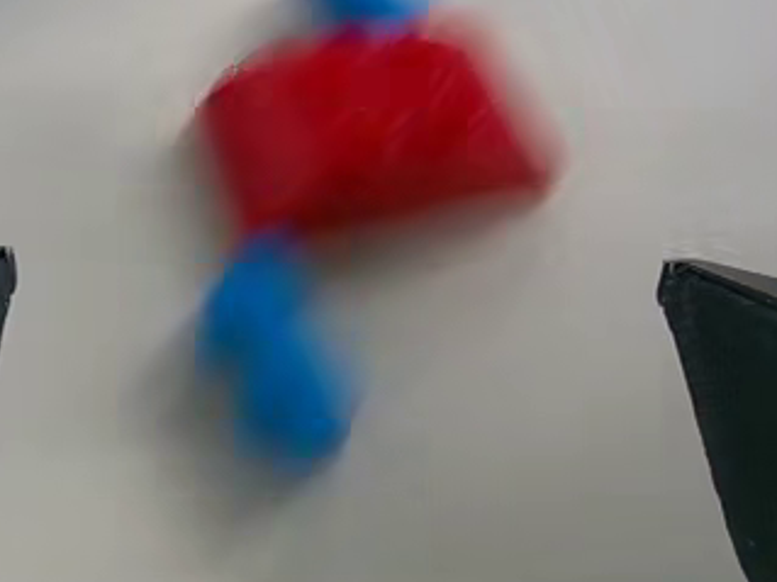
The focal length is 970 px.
Measure longest side of the studded red block. 5.3cm.
What is the distance between the camera and the studded red block? 16.7cm.
